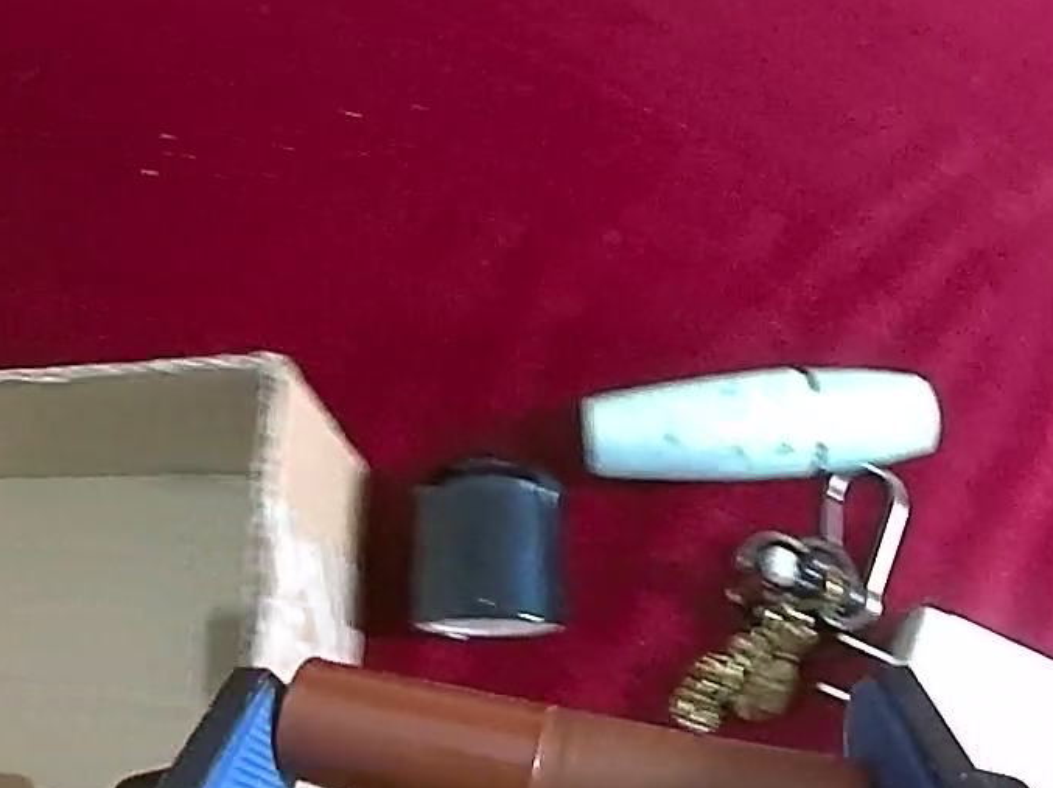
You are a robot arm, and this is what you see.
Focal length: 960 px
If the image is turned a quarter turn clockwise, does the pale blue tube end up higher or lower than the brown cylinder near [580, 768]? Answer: lower
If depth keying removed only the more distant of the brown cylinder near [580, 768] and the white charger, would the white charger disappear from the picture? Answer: yes
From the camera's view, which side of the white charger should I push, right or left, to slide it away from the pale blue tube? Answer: left
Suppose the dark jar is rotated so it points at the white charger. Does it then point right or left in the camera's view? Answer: right
